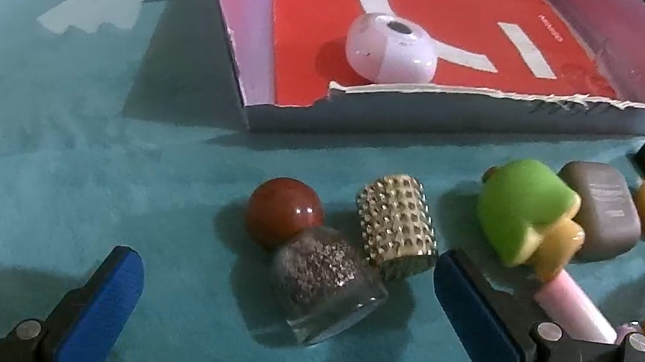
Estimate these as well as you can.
[request] Quick check: width of the studded metal cylinder? Reply in plain English.
[reply] The width of the studded metal cylinder is 0.9 inches.
[request] what depth is the studded metal cylinder at
Reply in plain English.
[reply] Seen from the camera, the studded metal cylinder lies at a depth of 4.6 inches.
